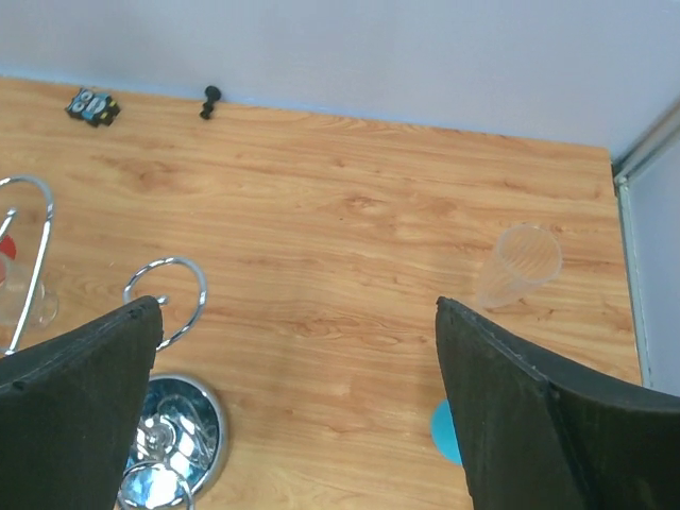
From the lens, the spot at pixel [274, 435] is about 0.515 metres away.
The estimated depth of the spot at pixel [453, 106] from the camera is 0.671 metres.
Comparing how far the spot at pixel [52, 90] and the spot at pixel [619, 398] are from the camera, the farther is the spot at pixel [52, 90].
